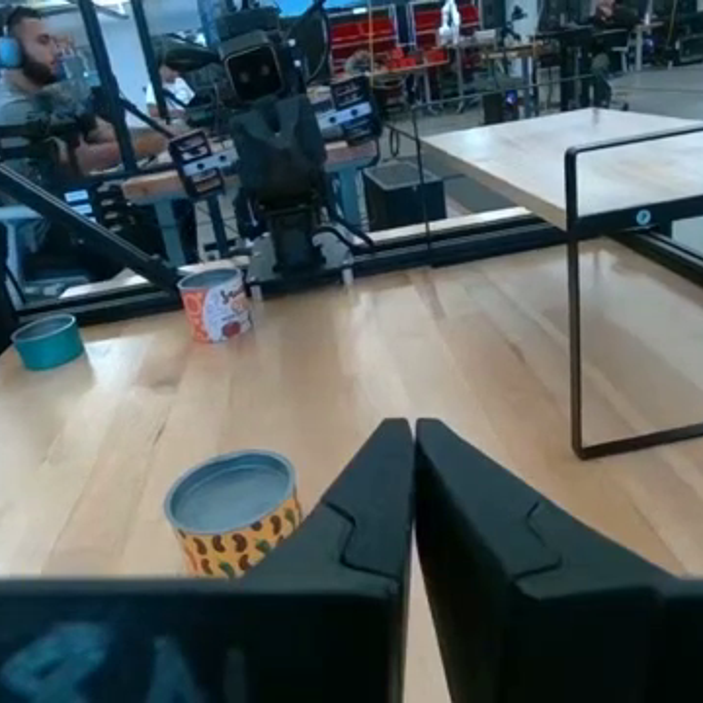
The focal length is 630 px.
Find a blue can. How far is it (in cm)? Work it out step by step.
Location: (47, 342)
Endpoints: (18, 352), (79, 332)
Apparent size = √((79 − 18)² + (352 − 332)²) = 64 px
Actual size ≈ 6.2 cm
Distance from the camera = focal length × actual size / apparent size = 630 × 6.2 / 64 = 61.0 cm
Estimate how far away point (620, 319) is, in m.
0.53
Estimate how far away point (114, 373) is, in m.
0.60
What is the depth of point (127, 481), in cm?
43.1
